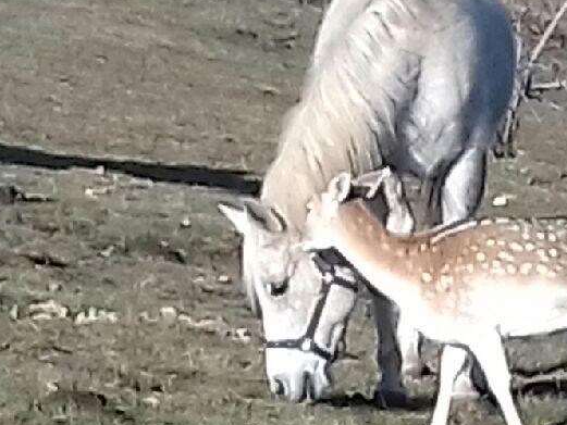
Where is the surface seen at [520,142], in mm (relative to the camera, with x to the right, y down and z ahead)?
(2740, -805, 23426)

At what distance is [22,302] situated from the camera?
1004cm

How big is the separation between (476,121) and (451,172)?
279 mm

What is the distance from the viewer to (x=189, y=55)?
25.4 metres

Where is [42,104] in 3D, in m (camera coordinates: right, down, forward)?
(-2.33, -1.04, 19.79)

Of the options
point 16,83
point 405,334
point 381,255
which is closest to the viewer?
point 381,255

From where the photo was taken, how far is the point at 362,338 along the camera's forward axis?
35.8ft

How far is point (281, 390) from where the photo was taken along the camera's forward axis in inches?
323

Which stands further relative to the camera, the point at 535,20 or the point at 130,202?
the point at 535,20

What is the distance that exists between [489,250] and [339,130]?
1.22 meters

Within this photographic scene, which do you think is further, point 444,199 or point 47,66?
point 47,66

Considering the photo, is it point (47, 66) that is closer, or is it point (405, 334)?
point (405, 334)

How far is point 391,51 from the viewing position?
8.75 meters

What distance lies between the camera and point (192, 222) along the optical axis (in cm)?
1374

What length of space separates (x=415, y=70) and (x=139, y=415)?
78.1 inches

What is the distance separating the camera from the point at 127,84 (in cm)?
2226

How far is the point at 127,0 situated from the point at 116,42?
425 centimetres

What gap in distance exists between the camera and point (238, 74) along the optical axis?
2469cm

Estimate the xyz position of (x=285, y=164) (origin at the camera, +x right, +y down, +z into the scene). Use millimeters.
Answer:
(9, -191, 8125)

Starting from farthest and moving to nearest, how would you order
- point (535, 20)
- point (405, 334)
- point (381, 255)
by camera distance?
point (535, 20)
point (405, 334)
point (381, 255)

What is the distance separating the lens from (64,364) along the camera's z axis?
8.86 meters

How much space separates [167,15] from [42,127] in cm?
1023

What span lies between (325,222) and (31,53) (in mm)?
15771
